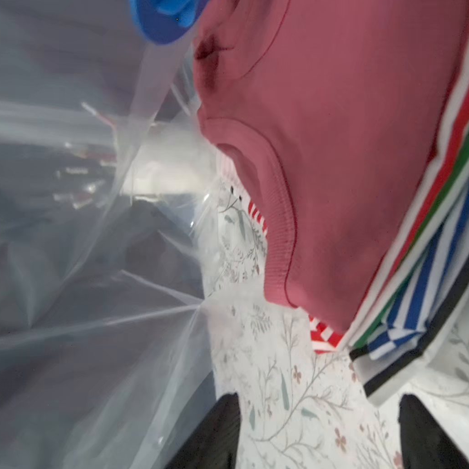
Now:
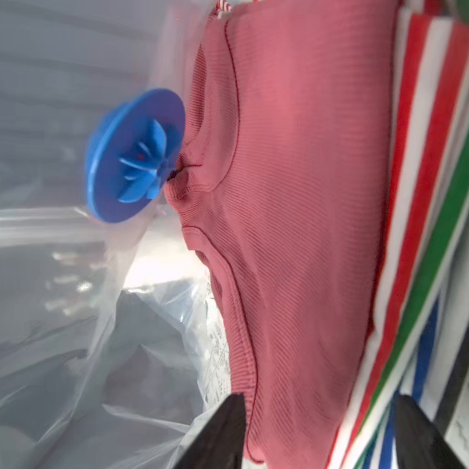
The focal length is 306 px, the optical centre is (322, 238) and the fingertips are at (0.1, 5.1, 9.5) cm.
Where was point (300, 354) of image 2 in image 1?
[350, 193]
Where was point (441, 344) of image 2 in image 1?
out of view
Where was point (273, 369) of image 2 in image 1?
[316, 221]
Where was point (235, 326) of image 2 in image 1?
[274, 189]
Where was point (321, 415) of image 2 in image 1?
[372, 240]
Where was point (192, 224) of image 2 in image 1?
[217, 115]
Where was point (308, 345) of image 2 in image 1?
[361, 180]
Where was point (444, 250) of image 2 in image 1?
out of view
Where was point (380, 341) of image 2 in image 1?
[441, 163]
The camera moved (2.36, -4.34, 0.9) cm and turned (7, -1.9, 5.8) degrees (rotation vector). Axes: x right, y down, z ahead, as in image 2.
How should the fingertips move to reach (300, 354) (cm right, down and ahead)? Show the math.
Same point in image 1: (350, 193)
Lens distortion: small, but non-square pixels can throw off triangulation
Depth ≈ 12.1 cm
Right of the camera ≈ -0.9 cm
Down from the camera ≈ 4.3 cm
From the fingertips = (right, down, depth) − fingertips = (-0.9, 4.3, 12.1) − (0.1, 5.1, 9.5) = (-1.0, -0.8, 2.6) cm
Between the fingers? no
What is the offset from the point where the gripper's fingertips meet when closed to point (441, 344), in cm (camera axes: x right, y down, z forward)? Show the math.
Same point in image 1: out of view, so can't triangulate
Depth ≈ 9.4 cm
Right of the camera ≈ 3.7 cm
Down from the camera ≈ 3.0 cm
From the fingertips = (right, down, depth) − fingertips = (3.7, 3.0, 9.4) − (0.1, 5.1, 9.5) = (3.6, -2.1, -0.1) cm
Between the fingers? no
